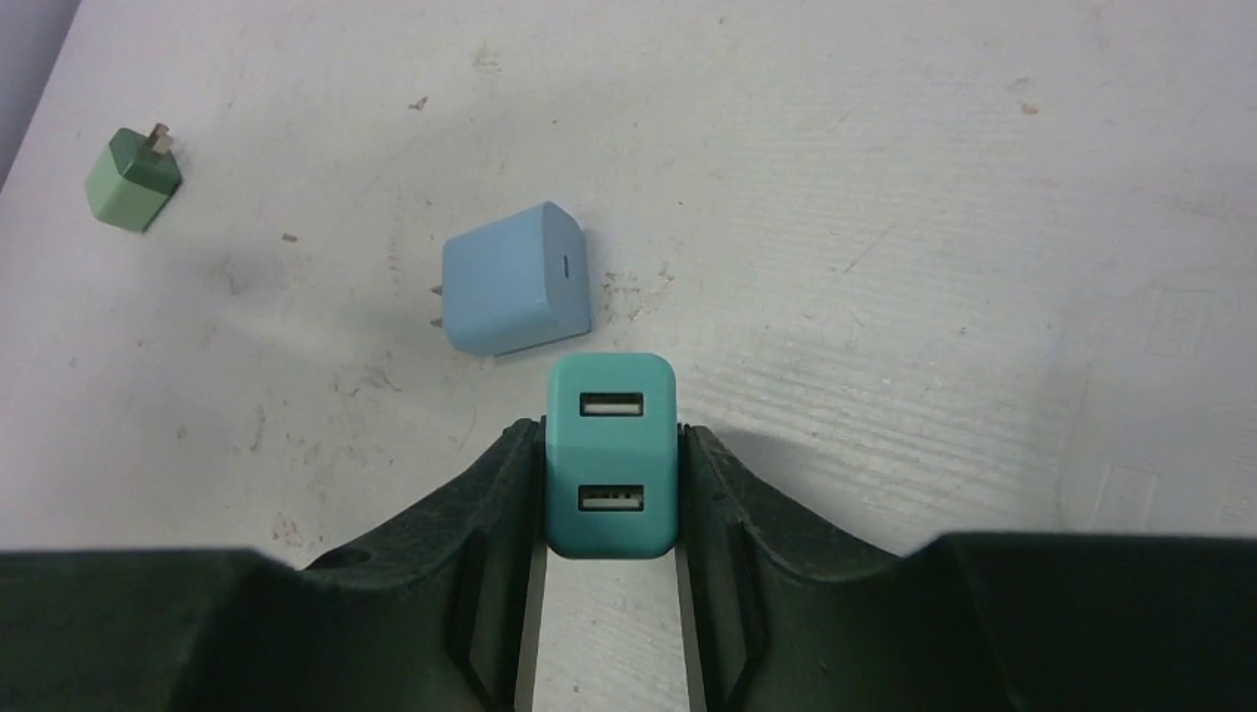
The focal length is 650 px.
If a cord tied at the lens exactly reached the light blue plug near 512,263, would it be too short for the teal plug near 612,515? no
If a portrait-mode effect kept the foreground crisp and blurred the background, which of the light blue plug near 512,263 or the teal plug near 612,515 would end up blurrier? the light blue plug
